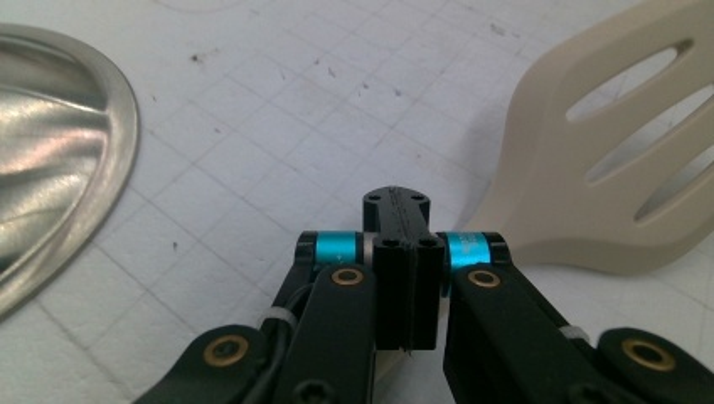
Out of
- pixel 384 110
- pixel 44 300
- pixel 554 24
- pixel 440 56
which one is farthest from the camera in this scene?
pixel 554 24

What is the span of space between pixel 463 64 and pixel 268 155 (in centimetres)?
10.1

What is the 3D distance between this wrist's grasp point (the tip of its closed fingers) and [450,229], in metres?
0.021

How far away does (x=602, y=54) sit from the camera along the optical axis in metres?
0.108

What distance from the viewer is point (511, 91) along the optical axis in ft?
0.534

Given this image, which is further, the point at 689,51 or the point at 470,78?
the point at 470,78

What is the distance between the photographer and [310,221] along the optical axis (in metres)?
0.122

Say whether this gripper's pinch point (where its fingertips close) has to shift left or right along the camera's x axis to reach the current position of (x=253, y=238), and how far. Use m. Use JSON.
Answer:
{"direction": "left", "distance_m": 0.043}

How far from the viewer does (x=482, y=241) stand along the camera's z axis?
8.0 cm

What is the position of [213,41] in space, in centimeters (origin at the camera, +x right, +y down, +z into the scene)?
(-6.6, -7.3, 16.5)

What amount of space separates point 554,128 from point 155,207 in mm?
129

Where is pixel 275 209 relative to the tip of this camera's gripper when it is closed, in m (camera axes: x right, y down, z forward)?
(-0.037, -0.005, 0.010)

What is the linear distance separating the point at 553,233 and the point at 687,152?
0.167 ft

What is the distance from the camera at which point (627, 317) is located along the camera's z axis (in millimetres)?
113

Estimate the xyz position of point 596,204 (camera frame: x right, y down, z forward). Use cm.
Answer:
(7.5, 0.1, 11.4)

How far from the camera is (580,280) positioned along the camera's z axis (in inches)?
4.65

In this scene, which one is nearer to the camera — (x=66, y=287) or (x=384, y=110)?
(x=66, y=287)

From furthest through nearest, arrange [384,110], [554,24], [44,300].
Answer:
1. [554,24]
2. [384,110]
3. [44,300]

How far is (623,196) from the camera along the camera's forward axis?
115 millimetres

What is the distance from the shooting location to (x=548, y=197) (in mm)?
112

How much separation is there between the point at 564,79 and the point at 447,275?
0.075 m

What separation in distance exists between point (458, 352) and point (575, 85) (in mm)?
89

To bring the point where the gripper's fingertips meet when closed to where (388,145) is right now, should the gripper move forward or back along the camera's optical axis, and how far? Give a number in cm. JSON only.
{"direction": "forward", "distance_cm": 2.7}

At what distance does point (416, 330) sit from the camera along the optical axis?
0.074 metres

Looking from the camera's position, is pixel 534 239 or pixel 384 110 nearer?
pixel 534 239

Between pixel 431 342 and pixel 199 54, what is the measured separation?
5.99 inches

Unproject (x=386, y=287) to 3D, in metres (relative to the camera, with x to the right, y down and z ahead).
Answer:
(0.006, 0.017, 0.074)
